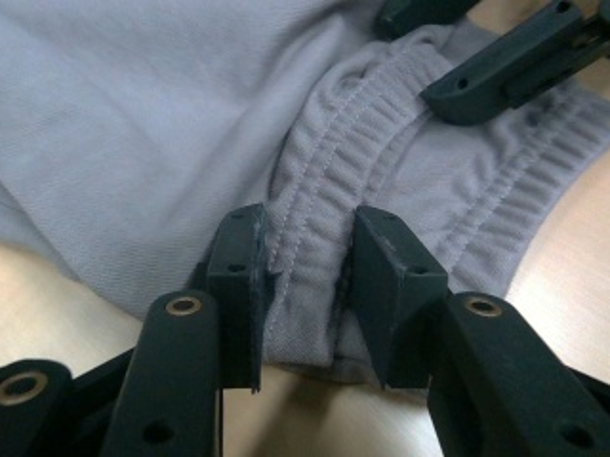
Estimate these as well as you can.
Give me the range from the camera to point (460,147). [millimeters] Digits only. 115
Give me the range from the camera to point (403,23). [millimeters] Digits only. 125
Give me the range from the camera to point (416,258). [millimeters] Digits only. 76
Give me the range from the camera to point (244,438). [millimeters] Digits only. 100
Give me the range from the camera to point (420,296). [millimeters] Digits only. 72
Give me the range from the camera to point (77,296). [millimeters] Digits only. 108
